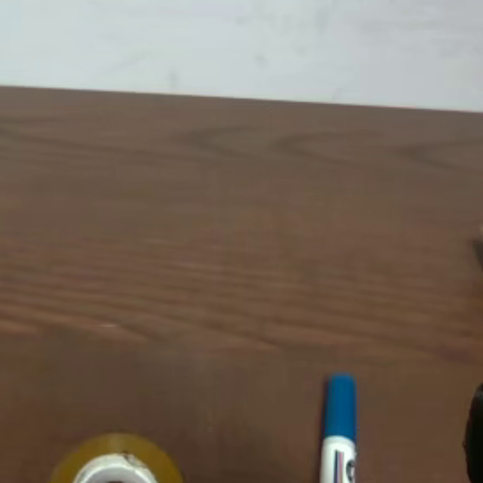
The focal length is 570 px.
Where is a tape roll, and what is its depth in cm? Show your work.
Pixel: (123, 459)
Endpoints: (51, 478), (181, 478)
Apparent size = 181 - 51 = 130 px
Actual size ≈ 5.3 cm
Depth = focal length × actual size / apparent size = 570 × 5.3 / 130 = 23.2 cm
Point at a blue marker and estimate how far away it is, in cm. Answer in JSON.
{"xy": [338, 452], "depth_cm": 24.7}
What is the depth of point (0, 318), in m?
0.330
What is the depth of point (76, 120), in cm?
55.4
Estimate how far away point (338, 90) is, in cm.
58.1
